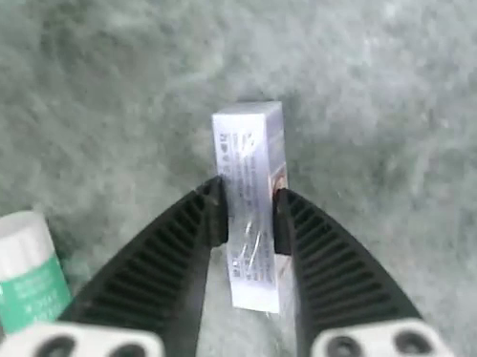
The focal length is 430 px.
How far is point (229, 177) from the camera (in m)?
0.119
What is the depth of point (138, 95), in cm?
12.8
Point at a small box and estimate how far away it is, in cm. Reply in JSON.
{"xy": [246, 136], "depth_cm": 11.4}
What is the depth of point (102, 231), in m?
0.137
